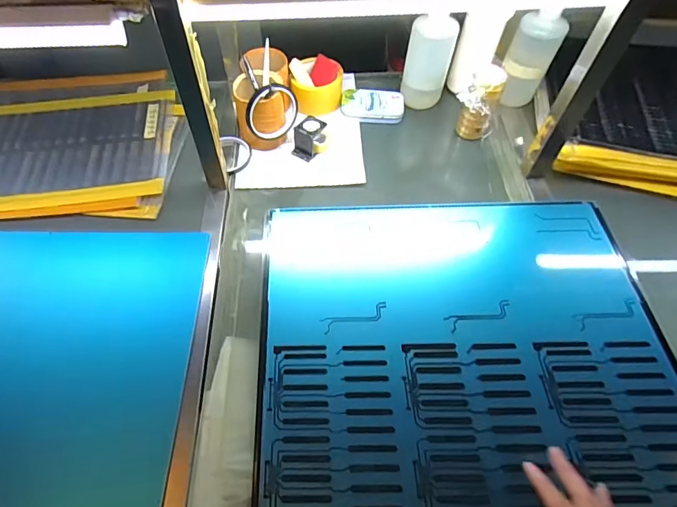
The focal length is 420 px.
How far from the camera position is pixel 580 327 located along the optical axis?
0.565 m

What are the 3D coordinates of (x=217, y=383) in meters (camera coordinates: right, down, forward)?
(-0.149, 0.159, 0.497)

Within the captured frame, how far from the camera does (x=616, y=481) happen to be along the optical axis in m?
0.466

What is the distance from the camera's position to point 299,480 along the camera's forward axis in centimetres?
44.0

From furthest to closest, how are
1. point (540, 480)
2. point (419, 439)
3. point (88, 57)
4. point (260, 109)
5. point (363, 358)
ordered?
point (88, 57)
point (260, 109)
point (363, 358)
point (419, 439)
point (540, 480)

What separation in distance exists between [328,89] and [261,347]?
0.485 meters

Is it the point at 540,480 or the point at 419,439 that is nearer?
the point at 540,480

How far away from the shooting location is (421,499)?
44.0 centimetres

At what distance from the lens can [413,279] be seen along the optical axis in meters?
0.587

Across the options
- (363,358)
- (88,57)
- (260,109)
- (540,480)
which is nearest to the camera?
(540,480)

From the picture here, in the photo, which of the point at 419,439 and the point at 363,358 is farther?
the point at 363,358

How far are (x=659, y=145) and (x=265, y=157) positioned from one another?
65.2 cm

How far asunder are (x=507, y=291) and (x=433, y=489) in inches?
10.64

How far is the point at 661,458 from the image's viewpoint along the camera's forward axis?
479 millimetres

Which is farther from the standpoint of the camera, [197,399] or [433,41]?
[433,41]

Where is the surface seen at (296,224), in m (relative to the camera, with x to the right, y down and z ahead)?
(-0.066, -0.043, 0.628)

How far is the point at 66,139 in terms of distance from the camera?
71.8 centimetres

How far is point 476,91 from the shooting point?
675 mm

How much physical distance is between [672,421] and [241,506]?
0.480 m

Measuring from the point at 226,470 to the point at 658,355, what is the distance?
52.7cm

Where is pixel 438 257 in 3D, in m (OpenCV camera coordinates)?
(0.138, 0.005, 0.607)

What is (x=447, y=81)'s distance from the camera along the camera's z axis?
2.635ft

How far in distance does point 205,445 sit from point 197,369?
0.290 feet
